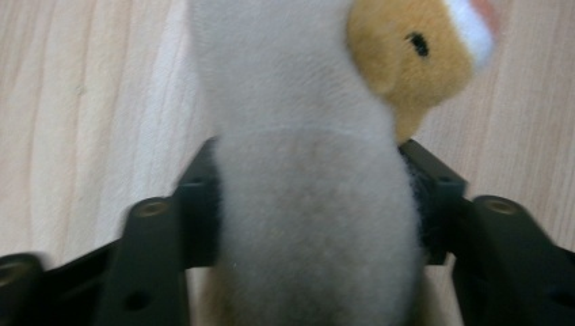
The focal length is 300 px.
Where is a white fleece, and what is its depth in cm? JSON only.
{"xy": [318, 268], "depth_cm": 6.6}
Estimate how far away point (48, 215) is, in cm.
10.7
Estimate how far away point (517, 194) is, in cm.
10.8
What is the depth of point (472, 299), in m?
0.07
